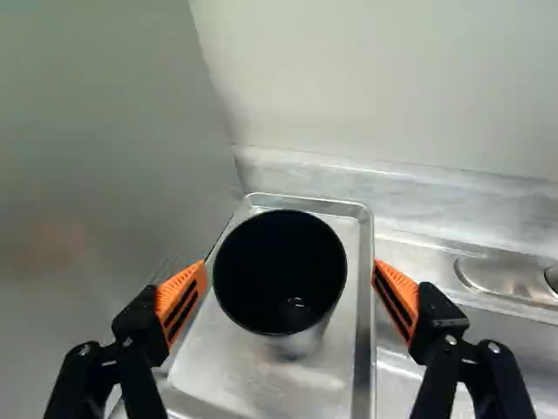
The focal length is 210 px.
In the comparison between pixel <261, 24> and pixel <114, 183>, the closer to the camera is pixel <114, 183>.
The 3D distance between pixel <434, 46> and the shallow silver metal tray @ <262, 376> comes to 400 mm.
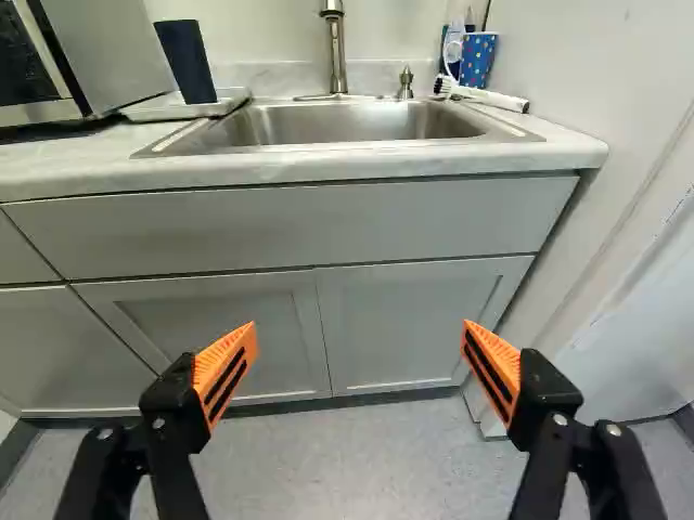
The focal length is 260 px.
In the comparison between the shallow white tray @ <178, 109> and the sink @ <337, 126>, the closer to the camera is the shallow white tray.
The 3D distance between the counter @ <77, 171> and the sink @ <337, 126> comes to 590 mm.
